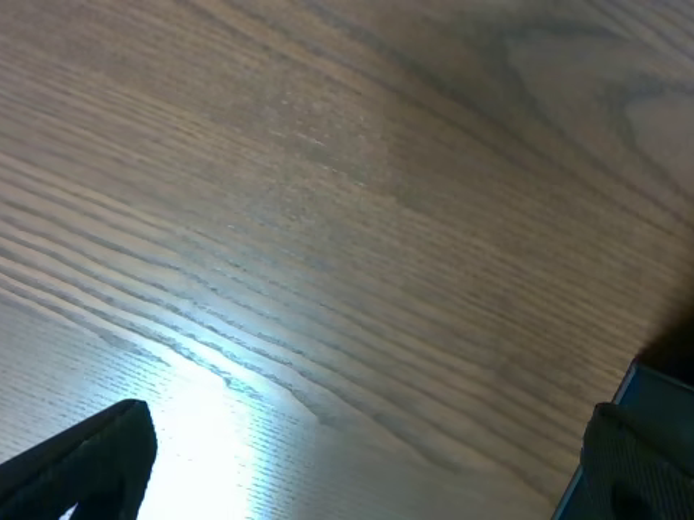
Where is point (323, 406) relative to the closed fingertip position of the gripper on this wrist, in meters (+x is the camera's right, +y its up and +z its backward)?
(-0.017, -0.056, -0.192)

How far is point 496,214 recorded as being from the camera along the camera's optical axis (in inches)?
11.08

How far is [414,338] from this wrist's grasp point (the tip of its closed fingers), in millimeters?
195

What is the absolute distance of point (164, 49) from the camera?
0.27 meters

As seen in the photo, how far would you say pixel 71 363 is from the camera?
0.28 metres

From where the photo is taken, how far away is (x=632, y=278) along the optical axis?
11.33 inches

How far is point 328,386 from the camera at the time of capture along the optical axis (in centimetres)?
28.6

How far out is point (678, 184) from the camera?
28.4 cm

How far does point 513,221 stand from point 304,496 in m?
0.21

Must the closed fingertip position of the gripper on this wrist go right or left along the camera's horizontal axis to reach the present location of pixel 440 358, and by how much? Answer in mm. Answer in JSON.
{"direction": "right", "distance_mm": 55}

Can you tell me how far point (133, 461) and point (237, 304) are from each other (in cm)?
19.2

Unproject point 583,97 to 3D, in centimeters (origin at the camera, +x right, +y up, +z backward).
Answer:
(14.3, 9.9, -27.8)

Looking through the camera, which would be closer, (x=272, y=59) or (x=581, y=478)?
(x=272, y=59)

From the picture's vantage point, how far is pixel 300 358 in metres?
0.28

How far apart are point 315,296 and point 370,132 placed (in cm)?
10.2

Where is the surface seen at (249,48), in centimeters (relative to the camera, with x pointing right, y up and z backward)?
(-5.5, 12.1, -26.8)

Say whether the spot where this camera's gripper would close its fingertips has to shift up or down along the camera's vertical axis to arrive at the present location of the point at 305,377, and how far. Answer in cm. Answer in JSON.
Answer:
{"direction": "down", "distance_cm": 3.7}

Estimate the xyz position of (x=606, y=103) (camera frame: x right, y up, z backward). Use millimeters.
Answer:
(158, 96, -279)

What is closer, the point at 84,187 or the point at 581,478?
the point at 84,187

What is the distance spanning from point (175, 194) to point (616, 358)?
0.29m

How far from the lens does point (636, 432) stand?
76mm

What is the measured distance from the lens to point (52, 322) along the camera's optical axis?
277 mm

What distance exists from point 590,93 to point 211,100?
0.23m

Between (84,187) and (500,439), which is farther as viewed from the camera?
(500,439)

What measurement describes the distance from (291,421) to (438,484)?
10.2 centimetres
